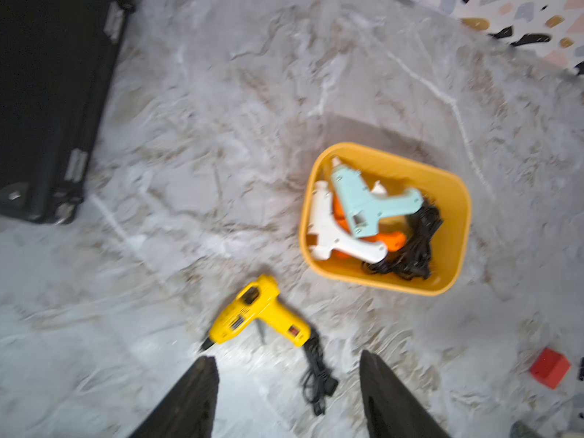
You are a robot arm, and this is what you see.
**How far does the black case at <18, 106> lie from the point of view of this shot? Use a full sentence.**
Along the camera's viewing axis, the black case at <18, 106> is 0.246 m out.

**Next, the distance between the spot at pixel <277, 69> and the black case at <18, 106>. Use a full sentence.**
The distance from the spot at pixel <277, 69> to the black case at <18, 106> is 0.293 m.

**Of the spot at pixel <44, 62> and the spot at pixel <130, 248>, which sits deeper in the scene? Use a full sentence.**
Between the spot at pixel <44, 62> and the spot at pixel <130, 248>, the object deeper in the scene is the spot at pixel <130, 248>.

